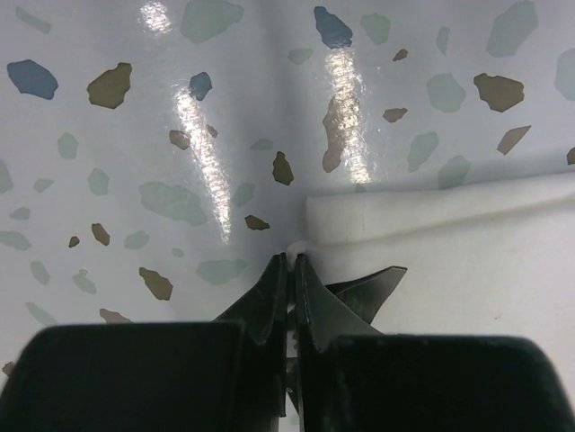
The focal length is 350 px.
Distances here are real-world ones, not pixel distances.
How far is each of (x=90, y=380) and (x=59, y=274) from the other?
14.8 centimetres

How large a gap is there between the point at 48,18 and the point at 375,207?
130 mm

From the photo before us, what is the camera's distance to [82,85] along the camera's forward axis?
122mm

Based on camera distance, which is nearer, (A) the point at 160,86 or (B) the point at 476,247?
(A) the point at 160,86

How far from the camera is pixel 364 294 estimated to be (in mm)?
152

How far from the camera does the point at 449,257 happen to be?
0.493 ft

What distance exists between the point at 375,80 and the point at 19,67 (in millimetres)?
122

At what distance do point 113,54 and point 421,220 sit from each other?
0.423 ft

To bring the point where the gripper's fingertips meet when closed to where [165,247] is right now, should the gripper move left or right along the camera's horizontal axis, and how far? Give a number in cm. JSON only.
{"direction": "left", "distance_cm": 5.3}

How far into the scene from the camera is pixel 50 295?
157 mm

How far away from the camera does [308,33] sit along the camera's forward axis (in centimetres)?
11.8

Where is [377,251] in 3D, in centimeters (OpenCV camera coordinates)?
(3.5, 1.3, 14.8)

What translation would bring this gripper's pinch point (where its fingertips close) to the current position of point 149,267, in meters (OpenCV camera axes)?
(-0.062, 0.002, 0.003)

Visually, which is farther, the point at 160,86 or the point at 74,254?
the point at 74,254

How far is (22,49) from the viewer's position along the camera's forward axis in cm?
11.6

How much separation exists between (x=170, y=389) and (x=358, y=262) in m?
0.125

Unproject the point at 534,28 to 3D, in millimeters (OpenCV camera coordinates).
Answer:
(82, -66, 120)

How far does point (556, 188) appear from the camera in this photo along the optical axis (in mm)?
141

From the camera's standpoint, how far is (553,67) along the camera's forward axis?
126 millimetres

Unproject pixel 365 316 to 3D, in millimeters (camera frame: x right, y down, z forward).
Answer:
(31, 42, 157)

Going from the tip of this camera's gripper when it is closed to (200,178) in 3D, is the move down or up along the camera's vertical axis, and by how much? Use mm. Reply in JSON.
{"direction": "up", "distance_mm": 35}

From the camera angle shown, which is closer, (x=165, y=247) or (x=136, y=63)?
(x=136, y=63)

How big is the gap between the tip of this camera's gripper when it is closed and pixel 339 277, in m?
0.021

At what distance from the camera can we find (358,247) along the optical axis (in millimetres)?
148

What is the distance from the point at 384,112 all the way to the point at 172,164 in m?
0.082
